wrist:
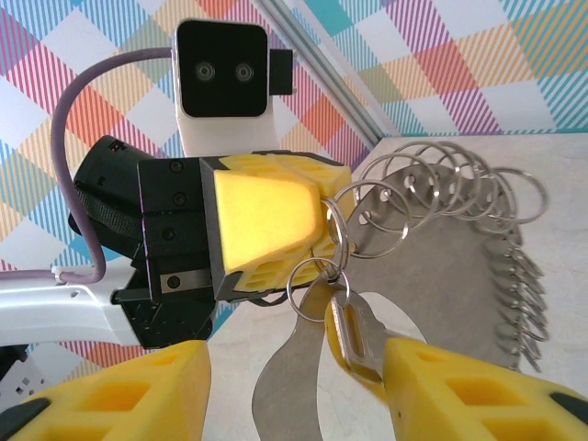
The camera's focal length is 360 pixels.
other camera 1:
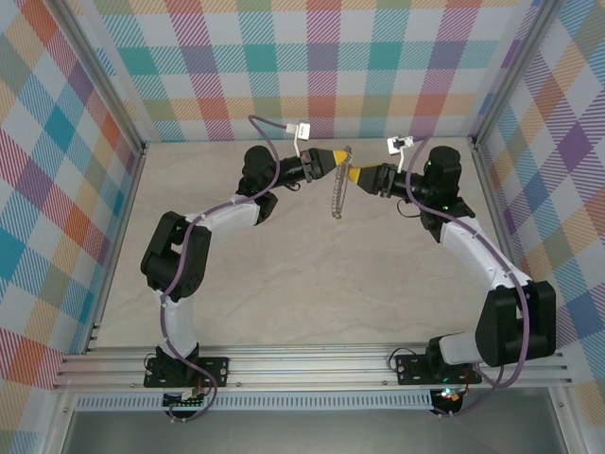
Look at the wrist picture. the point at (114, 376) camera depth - 7.2 cm
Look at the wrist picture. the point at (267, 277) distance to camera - 12.0 cm
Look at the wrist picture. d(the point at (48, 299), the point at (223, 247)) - 23.8 cm
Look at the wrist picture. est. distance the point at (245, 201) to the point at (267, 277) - 2.8 cm
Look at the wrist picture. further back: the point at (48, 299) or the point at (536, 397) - the point at (48, 299)
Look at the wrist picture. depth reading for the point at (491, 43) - 48.2 cm
